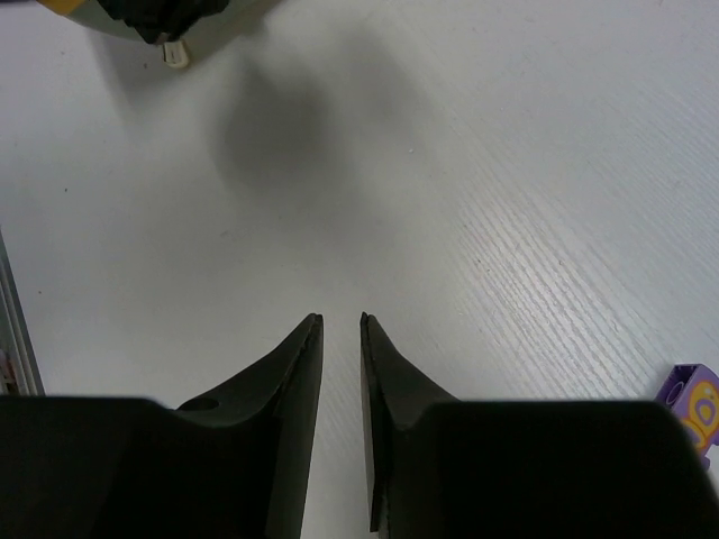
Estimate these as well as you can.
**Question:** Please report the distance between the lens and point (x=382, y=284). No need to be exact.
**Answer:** Roughly 11 inches

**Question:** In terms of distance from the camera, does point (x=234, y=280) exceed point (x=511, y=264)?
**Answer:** Yep

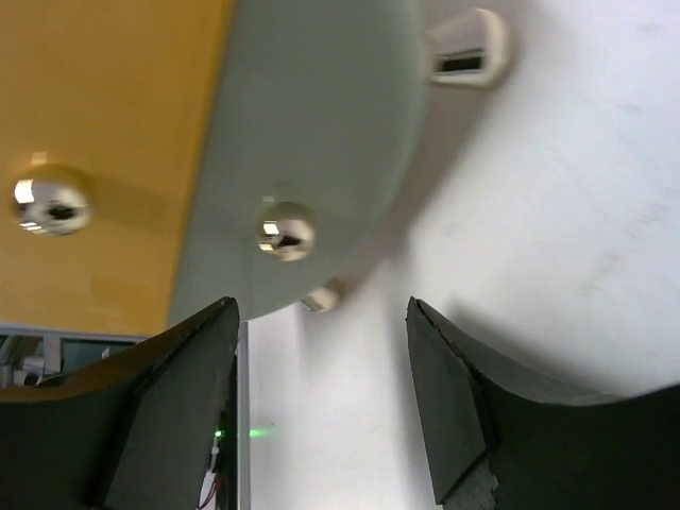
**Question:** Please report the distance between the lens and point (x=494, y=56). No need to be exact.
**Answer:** Roughly 5 inches

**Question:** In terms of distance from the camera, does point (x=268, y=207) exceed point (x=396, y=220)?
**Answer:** Nope

